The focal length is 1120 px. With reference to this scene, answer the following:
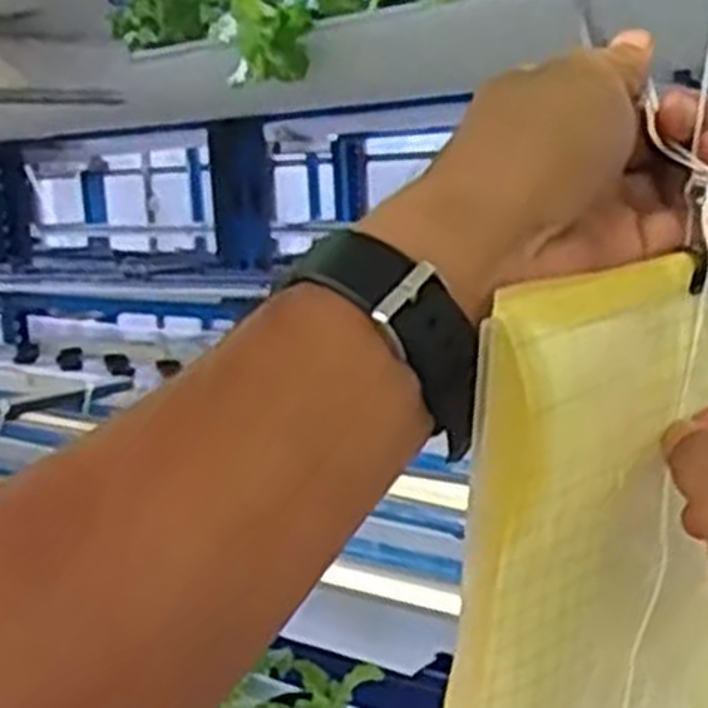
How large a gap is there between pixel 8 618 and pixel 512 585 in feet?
0.517

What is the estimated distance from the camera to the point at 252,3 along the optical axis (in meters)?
2.252

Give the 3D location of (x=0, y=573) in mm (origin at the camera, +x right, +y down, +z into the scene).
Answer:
(-75, 47, 233)

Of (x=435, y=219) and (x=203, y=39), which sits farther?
(x=203, y=39)

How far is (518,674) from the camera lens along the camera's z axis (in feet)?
1.147

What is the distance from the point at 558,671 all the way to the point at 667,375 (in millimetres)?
104

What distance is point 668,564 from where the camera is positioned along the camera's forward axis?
39.6 centimetres

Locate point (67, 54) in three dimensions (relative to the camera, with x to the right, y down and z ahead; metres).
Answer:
(-0.282, -0.293, 1.130)

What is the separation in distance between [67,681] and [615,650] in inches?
8.54

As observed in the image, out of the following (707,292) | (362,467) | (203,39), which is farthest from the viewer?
(203,39)

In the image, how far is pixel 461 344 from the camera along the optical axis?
1.009 ft

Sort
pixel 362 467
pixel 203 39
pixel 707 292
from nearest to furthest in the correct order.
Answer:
pixel 362 467
pixel 707 292
pixel 203 39

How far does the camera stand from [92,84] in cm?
120.3

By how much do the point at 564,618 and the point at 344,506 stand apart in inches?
4.07

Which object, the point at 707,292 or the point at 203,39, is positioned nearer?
the point at 707,292

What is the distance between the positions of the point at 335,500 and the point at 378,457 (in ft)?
0.056

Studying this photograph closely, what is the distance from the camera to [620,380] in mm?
343

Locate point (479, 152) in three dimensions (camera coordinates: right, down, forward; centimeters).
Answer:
(3.6, -5.7, 32.5)

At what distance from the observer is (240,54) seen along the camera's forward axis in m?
2.295

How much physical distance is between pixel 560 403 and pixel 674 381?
72mm

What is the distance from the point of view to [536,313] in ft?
1.024

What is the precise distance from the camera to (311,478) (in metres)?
0.286

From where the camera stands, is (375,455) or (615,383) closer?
(375,455)
